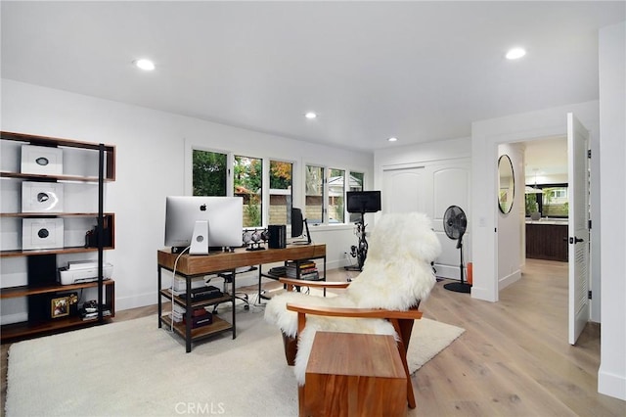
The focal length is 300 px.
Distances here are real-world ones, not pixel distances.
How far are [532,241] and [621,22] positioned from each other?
6.74m

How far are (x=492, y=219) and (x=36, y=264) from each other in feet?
16.9

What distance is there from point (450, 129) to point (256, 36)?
353 centimetres

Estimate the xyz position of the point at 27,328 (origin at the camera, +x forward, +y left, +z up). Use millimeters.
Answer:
(2744, 2582, -1085)

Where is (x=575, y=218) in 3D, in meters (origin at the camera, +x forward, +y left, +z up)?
(2.62, -2.27, -0.09)

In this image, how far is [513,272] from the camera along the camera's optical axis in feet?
16.5

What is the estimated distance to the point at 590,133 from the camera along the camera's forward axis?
332 centimetres

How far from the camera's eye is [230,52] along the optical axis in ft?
7.61

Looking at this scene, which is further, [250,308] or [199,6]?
[250,308]

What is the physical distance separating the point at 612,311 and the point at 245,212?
4128 millimetres

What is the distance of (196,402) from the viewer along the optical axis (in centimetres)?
186

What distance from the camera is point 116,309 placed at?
3439 mm

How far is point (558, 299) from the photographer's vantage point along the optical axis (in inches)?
162

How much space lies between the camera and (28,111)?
2938 millimetres

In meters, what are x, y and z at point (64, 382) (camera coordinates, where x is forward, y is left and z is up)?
(2.07, 1.70, -1.19)

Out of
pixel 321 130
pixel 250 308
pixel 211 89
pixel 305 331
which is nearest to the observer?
pixel 305 331

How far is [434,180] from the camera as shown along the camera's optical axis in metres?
5.58

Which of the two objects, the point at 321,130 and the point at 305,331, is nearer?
the point at 305,331

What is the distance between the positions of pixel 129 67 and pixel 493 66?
3064 mm

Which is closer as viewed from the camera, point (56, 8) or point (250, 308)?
point (56, 8)

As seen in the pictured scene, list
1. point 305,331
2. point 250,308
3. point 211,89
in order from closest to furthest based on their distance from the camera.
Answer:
point 305,331, point 211,89, point 250,308

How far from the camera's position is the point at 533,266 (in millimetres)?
6395

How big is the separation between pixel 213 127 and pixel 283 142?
1250 mm
